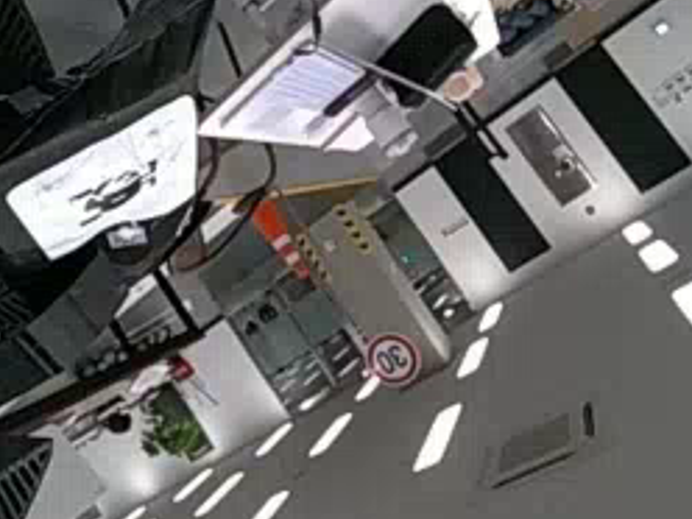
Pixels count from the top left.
Work out which of the spot at column 581, row 238 and the spot at column 383, row 428 is closer to the camera. The spot at column 383, row 428
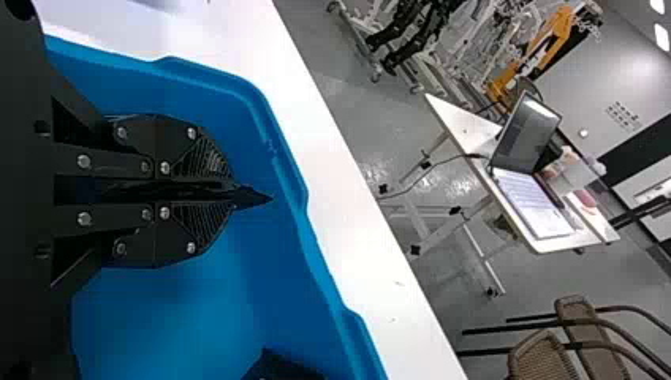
Work out which of the spot at column 527, row 157 and the spot at column 386, row 360 is closer to the camera. The spot at column 386, row 360
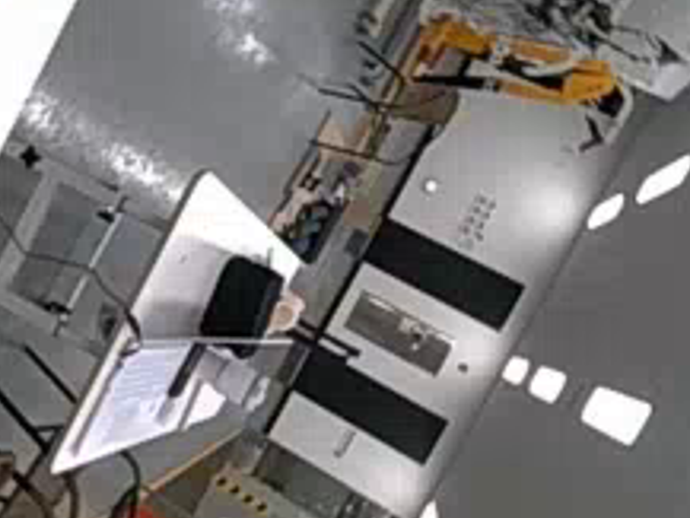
Work out which of the spot at column 287, row 147 and the spot at column 33, row 328 is closer to the camera. The spot at column 33, row 328
